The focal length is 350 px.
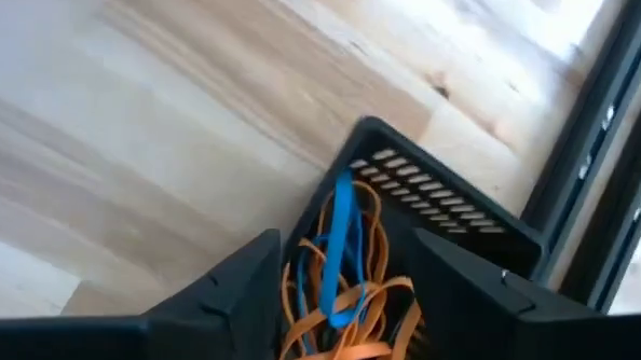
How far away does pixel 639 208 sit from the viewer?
234 millimetres

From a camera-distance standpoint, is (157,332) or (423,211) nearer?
(157,332)

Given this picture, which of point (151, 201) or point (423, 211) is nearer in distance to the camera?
point (151, 201)

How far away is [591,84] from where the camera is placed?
243 mm

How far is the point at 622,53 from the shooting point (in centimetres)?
23.1

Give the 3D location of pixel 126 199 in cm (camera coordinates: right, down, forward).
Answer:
(-9.2, 1.0, 16.5)

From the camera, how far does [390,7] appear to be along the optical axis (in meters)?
0.201

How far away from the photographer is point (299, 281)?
17.0cm

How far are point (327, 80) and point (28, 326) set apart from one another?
17.5cm

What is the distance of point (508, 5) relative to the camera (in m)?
0.224

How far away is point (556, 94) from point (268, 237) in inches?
9.26

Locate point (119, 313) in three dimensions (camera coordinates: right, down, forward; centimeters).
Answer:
(-9.6, 6.4, 16.5)

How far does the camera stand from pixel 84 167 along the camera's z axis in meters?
0.160

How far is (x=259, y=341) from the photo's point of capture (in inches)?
3.09

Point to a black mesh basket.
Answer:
(448, 212)

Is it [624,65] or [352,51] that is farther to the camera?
[624,65]

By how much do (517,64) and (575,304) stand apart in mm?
208

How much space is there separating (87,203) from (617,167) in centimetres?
32.4
